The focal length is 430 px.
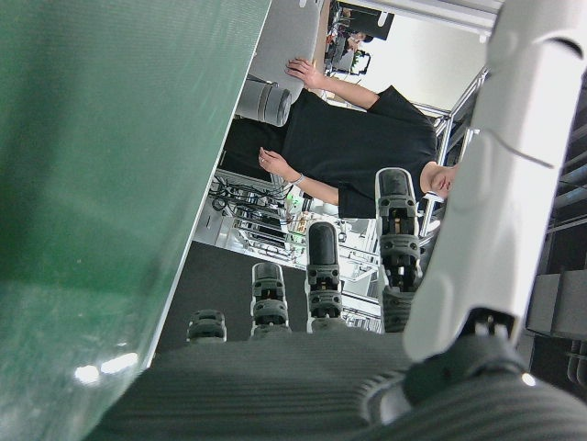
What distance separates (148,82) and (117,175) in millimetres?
36

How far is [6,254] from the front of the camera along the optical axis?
4.30 inches

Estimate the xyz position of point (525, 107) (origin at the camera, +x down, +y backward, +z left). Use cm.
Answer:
(-1.8, -6.7, -3.6)

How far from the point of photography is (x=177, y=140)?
0.668 ft

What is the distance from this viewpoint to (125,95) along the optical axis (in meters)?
0.143

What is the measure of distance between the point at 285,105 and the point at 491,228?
791 millimetres

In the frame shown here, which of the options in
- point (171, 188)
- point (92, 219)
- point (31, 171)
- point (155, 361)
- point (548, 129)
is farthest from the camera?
point (171, 188)

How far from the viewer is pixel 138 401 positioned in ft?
0.251

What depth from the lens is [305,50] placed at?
173.6 cm

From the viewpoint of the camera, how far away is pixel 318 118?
74.19 inches

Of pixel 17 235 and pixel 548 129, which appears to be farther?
pixel 17 235

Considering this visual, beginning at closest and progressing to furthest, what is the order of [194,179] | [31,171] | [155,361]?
[155,361]
[31,171]
[194,179]

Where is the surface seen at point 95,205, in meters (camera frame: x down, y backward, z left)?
(-0.006, -0.146, 0.068)

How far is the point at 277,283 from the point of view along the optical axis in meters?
0.231

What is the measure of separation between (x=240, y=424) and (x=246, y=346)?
2.2 centimetres

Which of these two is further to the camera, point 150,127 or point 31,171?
point 150,127

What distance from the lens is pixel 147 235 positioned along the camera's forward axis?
0.669 feet

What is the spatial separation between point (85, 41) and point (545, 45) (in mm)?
109

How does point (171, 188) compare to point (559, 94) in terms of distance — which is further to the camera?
point (171, 188)

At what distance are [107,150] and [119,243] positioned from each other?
0.155 ft

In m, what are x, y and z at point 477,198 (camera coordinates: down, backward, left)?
(-0.004, -0.069, -0.030)

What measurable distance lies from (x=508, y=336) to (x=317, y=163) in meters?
1.840

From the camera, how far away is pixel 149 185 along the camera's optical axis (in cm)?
18.7
